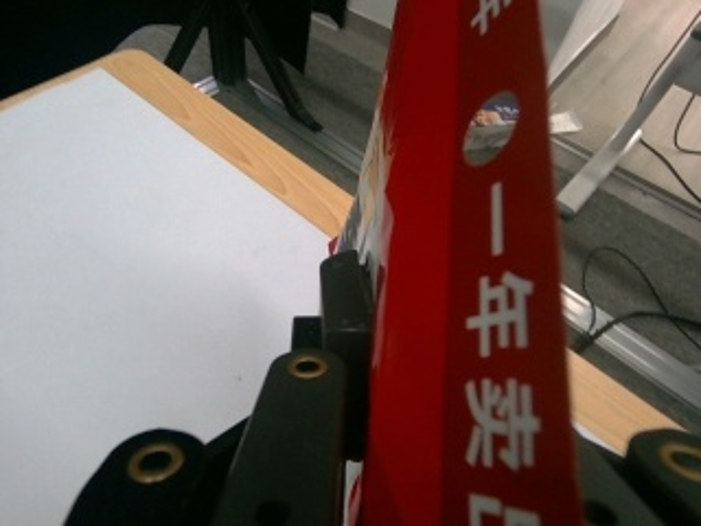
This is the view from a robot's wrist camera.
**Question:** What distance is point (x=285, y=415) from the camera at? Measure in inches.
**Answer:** Approximately 2.5 inches.

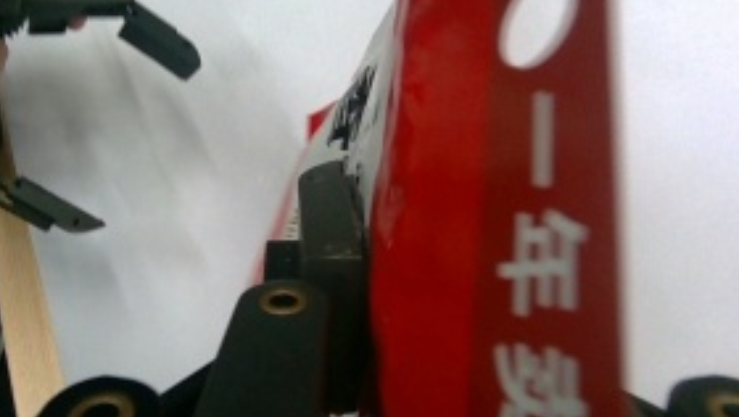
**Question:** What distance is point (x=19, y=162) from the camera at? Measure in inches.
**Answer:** Approximately 11.8 inches.

